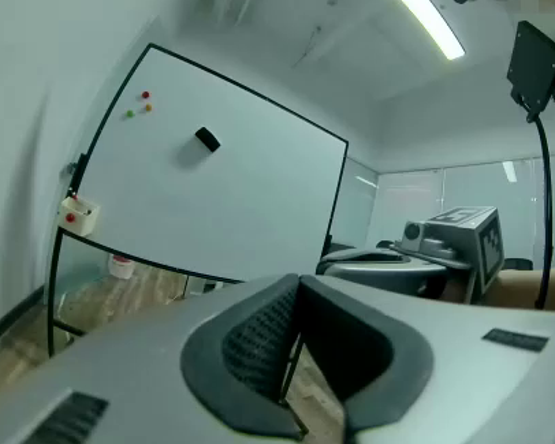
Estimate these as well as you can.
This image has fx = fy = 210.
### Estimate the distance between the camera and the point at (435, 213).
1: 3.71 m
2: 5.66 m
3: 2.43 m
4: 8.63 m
3

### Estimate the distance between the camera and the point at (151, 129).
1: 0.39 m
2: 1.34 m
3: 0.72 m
3

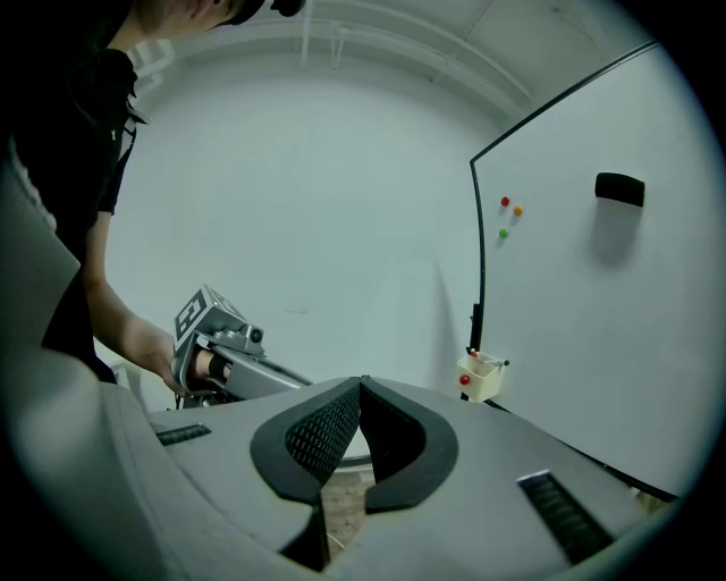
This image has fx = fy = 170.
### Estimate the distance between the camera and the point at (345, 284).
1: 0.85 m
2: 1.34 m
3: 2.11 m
1

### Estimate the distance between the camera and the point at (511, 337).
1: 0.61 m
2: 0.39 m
2

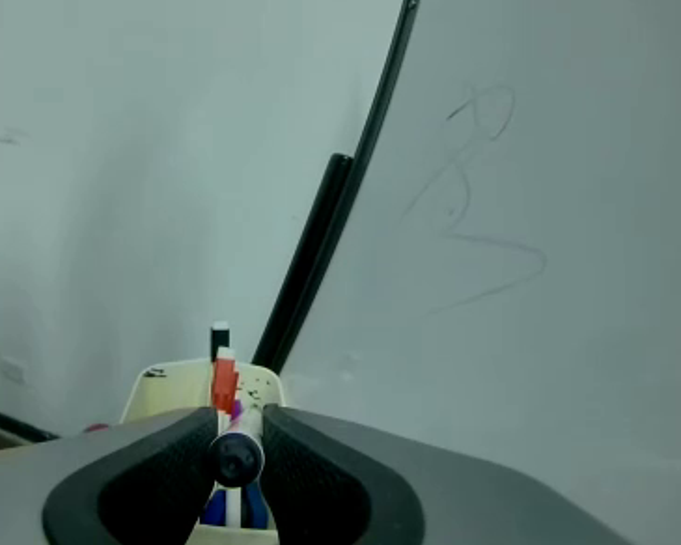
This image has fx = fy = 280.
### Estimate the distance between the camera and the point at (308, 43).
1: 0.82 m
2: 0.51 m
2

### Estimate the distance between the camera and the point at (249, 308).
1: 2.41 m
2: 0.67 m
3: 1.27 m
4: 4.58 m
2

